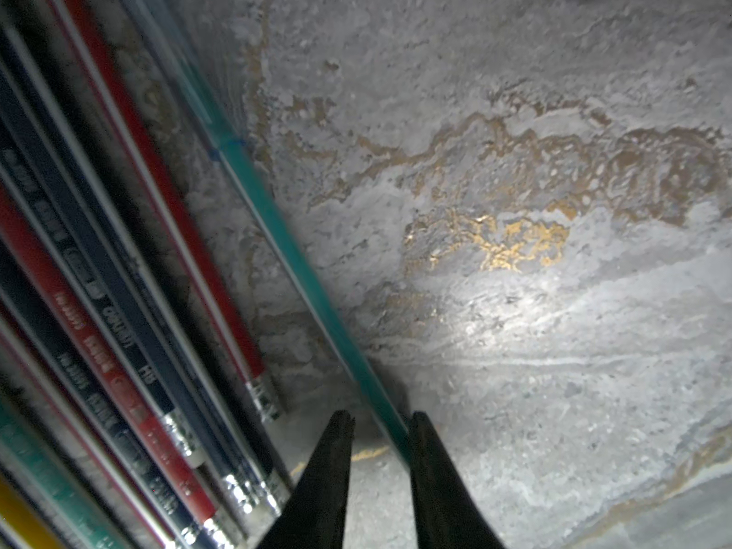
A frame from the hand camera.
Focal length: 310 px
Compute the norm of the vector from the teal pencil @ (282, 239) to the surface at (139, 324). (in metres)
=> around 0.049 metres
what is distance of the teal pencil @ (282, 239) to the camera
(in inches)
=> around 3.6 inches
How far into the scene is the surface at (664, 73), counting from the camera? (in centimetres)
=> around 7.9 centimetres
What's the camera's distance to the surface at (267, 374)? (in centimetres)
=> around 10.0 centimetres
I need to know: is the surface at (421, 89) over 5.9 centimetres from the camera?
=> yep
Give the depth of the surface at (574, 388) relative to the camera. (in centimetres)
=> around 9.9 centimetres
